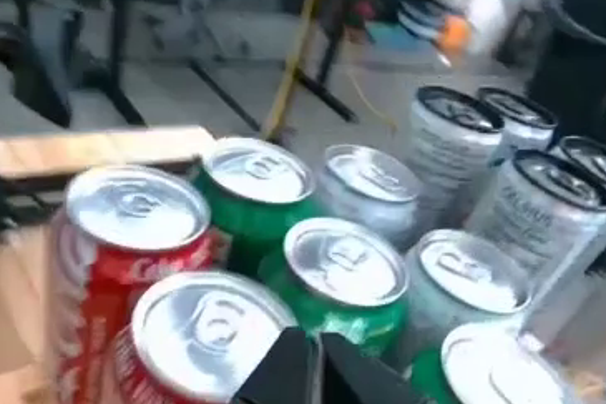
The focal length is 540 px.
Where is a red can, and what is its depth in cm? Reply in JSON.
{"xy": [130, 238], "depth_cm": 19.1}
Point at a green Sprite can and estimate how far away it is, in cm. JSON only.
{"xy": [488, 381], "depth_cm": 18.9}
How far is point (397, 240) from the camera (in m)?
0.274
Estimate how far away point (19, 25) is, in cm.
31.9
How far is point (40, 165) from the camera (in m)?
0.683
